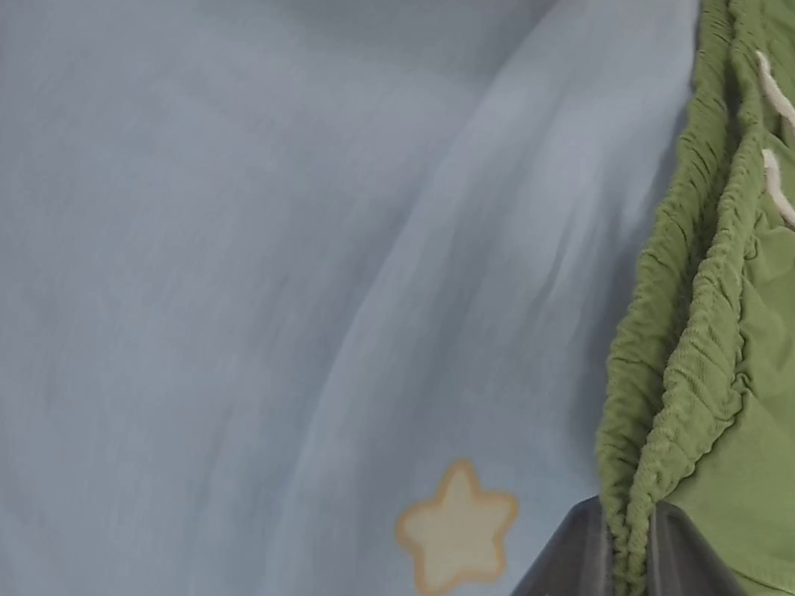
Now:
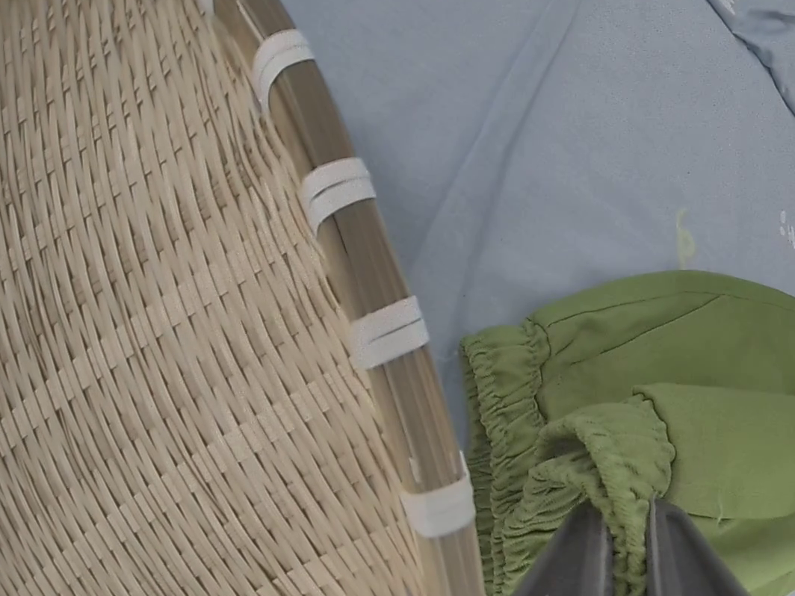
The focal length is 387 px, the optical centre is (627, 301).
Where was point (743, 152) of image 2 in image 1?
out of view
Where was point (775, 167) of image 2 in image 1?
out of view
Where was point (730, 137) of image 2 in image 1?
out of view
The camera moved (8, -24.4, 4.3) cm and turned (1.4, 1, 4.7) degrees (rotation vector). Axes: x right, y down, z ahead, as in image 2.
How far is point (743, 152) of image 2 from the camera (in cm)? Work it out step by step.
Same point in image 1: out of view, so can't triangulate
Depth by eye: about 35.3 cm
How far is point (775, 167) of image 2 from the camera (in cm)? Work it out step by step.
Same point in image 1: out of view, so can't triangulate
Depth by eye: about 41.1 cm
